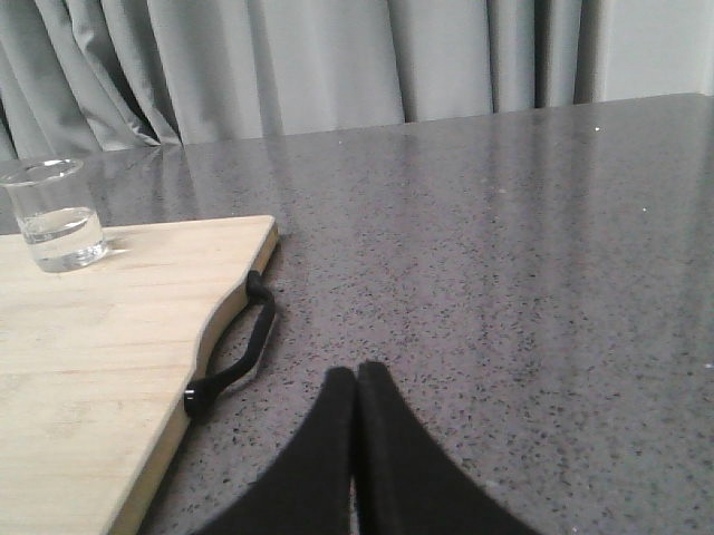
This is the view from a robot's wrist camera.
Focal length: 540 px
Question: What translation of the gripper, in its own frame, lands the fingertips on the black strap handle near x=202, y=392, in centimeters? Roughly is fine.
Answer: 6 left, 6 down, 9 forward

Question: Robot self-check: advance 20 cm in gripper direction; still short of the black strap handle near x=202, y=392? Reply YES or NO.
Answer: NO

